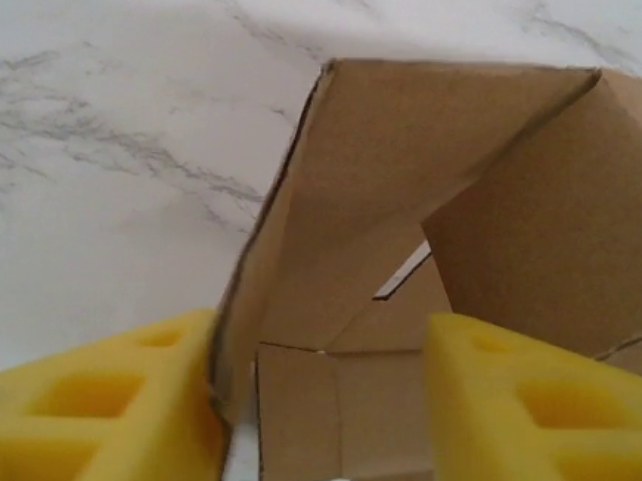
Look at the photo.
From the wrist camera view, how far is the brown cardboard paper box located at (601, 214) from the fingertips?
Options: 3.6 in | 2.1 in
2.1 in
